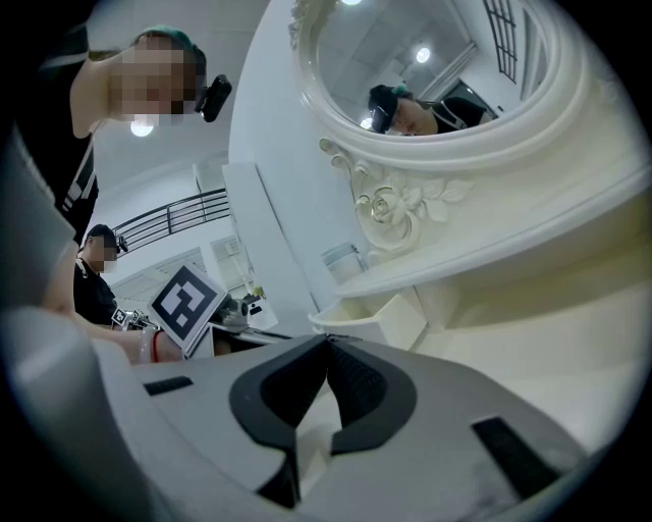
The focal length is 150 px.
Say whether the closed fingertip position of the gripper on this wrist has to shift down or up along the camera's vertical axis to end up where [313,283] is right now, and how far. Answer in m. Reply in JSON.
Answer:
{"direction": "down", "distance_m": 0.093}

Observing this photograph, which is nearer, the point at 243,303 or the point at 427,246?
the point at 243,303

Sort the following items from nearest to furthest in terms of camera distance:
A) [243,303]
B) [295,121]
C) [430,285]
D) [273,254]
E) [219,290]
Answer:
[219,290] → [430,285] → [243,303] → [295,121] → [273,254]

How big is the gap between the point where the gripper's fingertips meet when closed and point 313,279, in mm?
712

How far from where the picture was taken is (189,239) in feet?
8.132

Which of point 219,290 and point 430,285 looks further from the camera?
point 430,285

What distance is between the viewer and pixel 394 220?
0.252 meters

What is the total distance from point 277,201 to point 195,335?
2.955 feet

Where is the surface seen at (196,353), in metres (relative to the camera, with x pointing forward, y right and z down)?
(0.090, -0.107, 0.078)

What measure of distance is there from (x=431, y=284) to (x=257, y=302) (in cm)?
216.6

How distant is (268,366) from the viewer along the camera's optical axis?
6.1cm

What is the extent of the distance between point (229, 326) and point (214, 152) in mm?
5399

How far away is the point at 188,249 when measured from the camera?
7.944 ft

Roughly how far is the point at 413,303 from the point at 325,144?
37.5cm

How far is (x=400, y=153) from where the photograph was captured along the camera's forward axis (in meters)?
0.197

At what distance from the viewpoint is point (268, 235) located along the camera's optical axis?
91.6cm

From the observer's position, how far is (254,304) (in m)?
1.924

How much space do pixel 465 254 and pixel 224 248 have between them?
4010 millimetres

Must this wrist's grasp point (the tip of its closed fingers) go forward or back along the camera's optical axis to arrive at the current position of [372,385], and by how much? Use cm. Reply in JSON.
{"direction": "back", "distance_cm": 4.7}

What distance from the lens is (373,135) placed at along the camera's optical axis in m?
0.220

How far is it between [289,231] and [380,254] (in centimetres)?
65.3

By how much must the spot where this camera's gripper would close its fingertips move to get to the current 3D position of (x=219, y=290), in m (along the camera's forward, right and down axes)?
(0.010, -0.087, -0.025)

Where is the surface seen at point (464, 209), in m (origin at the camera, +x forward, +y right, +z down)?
(0.168, 0.192, -0.067)

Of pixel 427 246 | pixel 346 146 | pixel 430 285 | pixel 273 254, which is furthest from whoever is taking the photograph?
pixel 273 254

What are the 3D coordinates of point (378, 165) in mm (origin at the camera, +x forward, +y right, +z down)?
(248, 93, -167)

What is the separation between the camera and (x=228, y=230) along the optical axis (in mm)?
2879

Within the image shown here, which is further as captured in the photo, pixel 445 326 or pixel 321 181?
pixel 321 181
